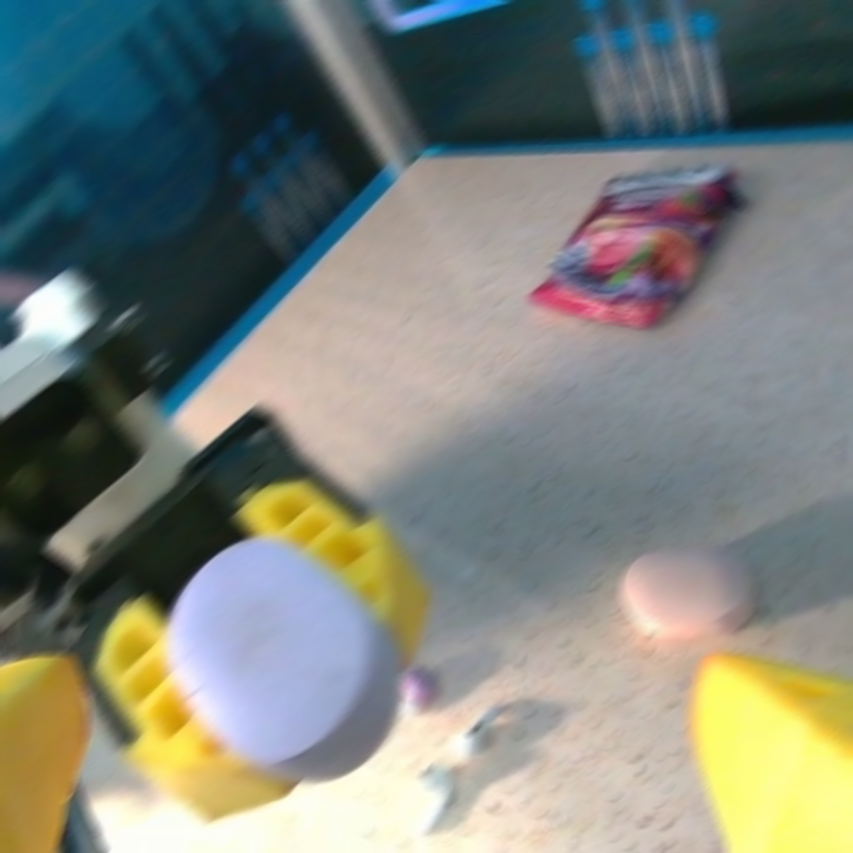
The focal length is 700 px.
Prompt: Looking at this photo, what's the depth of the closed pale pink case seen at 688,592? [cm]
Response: 33.2

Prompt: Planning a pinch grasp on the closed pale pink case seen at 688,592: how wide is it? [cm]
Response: 4.2

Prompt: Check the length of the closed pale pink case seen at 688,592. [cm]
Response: 6.0

